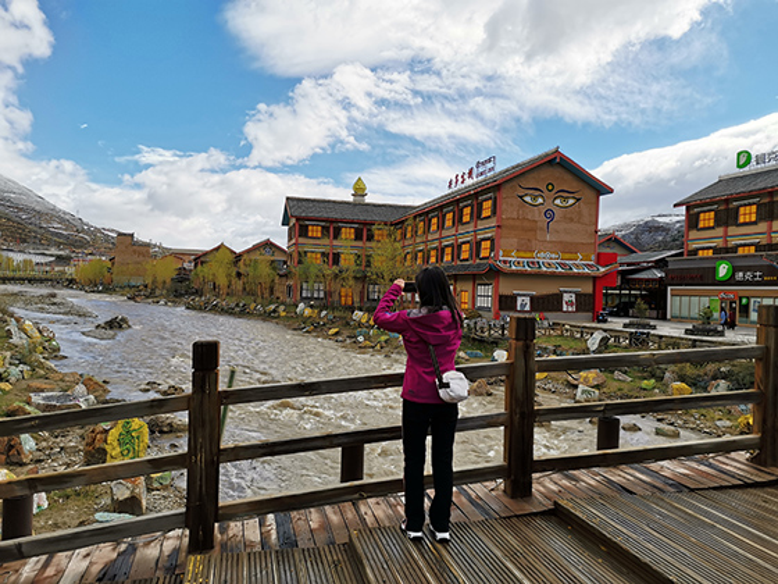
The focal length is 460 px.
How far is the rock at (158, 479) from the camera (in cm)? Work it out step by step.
Endpoints: (146, 483), (171, 479)
Actual span ≈ 37.4 cm
Span in pixels = √((171 − 146)² + (483 − 479)²) = 25 px
Distance from the camera = focal length × actual span ÷ span in pixels = 460 × 37.4 ÷ 25 = 688.2 cm
